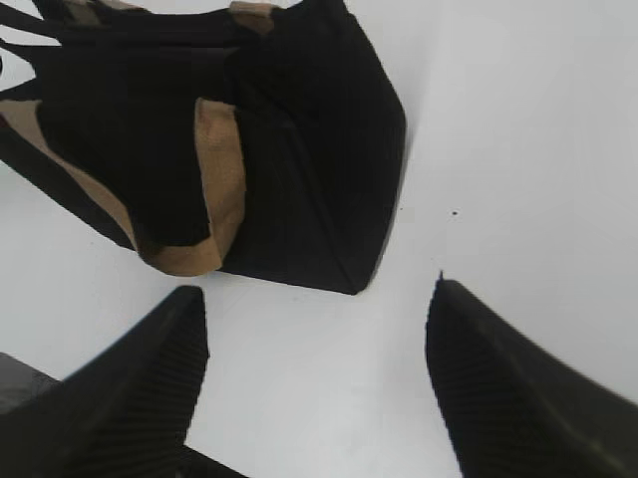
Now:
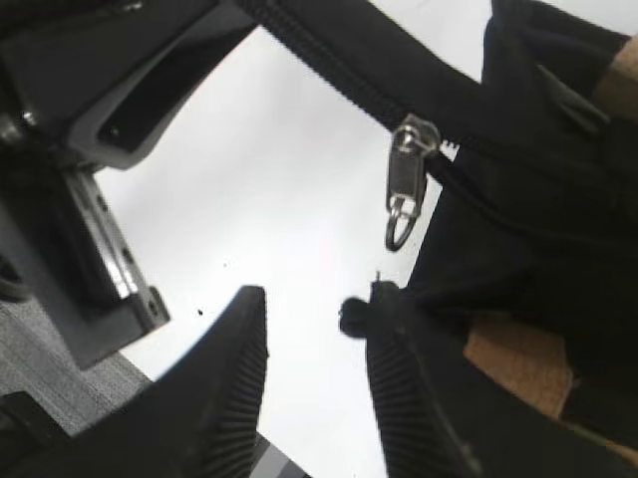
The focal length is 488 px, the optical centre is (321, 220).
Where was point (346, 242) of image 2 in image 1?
hidden
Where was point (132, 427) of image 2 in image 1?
on the gripper
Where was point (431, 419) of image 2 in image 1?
on the gripper
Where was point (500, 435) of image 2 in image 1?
on the gripper
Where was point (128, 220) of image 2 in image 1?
out of view
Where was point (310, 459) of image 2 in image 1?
[54, 367]
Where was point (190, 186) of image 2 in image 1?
out of view
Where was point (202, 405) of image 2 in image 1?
on the gripper
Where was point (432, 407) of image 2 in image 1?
on the gripper
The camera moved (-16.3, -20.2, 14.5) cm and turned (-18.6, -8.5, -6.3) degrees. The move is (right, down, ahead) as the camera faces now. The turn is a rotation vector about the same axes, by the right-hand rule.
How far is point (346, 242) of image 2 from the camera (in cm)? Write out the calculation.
Match in image 1: hidden, so can't triangulate
Estimated depth ≈ 32.0 cm
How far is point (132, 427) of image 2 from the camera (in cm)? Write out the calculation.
Match in image 1: it moves with the camera, so can't triangulate
Estimated depth ≈ 6.5 cm
